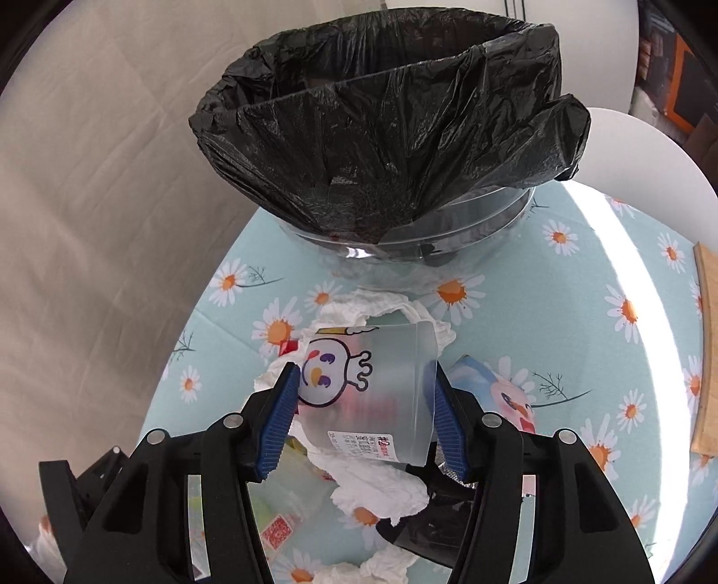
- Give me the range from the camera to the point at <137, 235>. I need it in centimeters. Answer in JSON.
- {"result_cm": 36.0}
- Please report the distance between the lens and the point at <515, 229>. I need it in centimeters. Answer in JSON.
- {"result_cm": 22.8}
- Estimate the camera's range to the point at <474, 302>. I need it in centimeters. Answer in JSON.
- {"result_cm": 21.3}
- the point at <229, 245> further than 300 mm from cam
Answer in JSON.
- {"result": true}
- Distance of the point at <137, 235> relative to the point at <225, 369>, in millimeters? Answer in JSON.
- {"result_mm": 329}
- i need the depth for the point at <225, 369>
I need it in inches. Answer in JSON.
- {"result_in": 10.0}
